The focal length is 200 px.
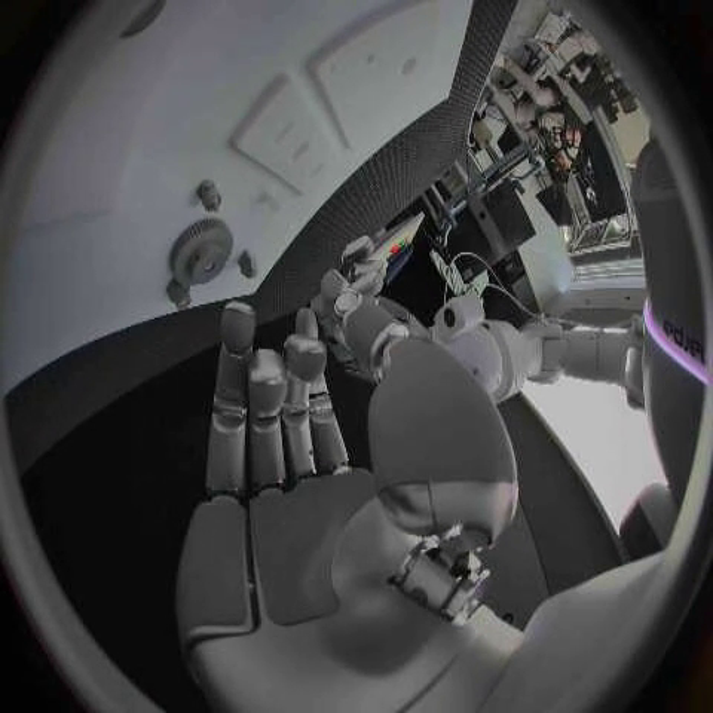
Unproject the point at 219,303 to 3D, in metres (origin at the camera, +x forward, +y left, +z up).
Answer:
(0.244, 0.185, 0.059)

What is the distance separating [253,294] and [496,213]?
3.957 feet

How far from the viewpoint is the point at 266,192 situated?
0.499ft

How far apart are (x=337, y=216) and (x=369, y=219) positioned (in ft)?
0.45

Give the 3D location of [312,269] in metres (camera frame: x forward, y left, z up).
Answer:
(0.441, 0.087, 0.160)

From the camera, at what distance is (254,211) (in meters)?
0.16

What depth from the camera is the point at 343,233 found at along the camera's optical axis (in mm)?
392

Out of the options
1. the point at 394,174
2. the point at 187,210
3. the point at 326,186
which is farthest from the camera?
the point at 394,174

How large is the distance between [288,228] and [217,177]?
134 millimetres

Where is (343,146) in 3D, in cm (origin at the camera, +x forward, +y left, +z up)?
(16.1, 0.7, 17.1)

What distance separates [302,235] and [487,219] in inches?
41.60

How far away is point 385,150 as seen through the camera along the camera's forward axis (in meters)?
0.22

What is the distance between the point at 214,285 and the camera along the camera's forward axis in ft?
0.66

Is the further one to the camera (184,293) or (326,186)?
(326,186)

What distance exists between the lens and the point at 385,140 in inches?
7.61

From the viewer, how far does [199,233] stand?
0.389 ft

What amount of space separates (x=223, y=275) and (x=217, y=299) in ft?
0.14

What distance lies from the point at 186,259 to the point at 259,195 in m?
0.08

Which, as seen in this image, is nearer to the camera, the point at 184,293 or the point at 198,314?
the point at 184,293

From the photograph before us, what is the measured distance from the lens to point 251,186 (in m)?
0.13

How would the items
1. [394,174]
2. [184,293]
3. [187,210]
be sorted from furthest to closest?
[394,174], [184,293], [187,210]

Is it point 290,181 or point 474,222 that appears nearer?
point 290,181

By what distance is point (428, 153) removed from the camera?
0.939ft
